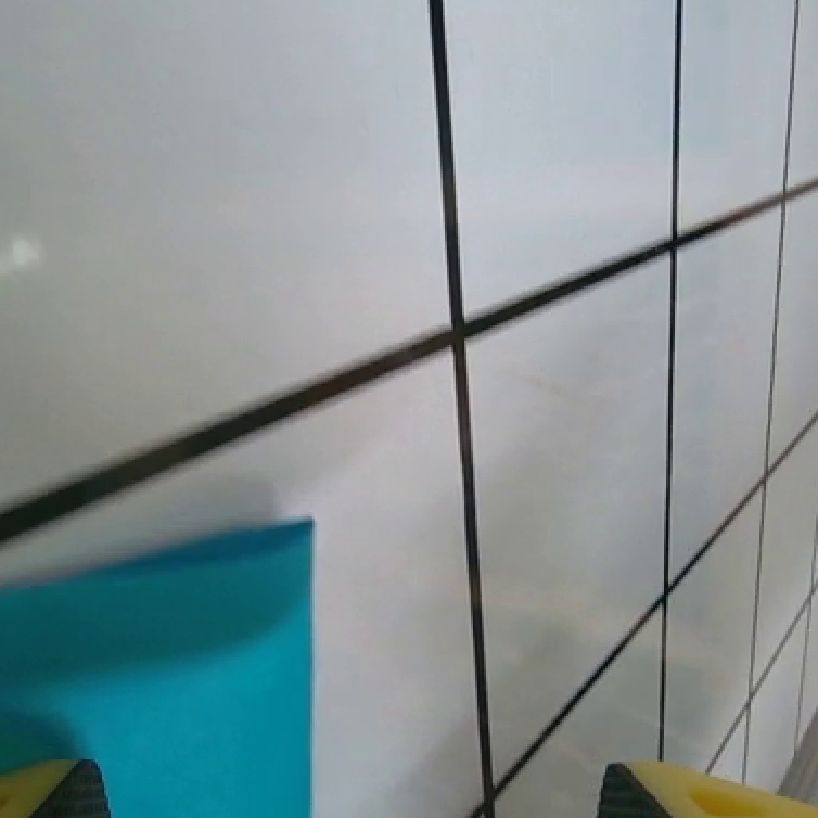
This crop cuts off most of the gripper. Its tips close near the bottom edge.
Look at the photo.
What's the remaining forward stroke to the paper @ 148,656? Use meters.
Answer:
Around 0.012 meters to go.
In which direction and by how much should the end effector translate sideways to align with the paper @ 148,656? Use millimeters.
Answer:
From here, 24 millimeters to the left.
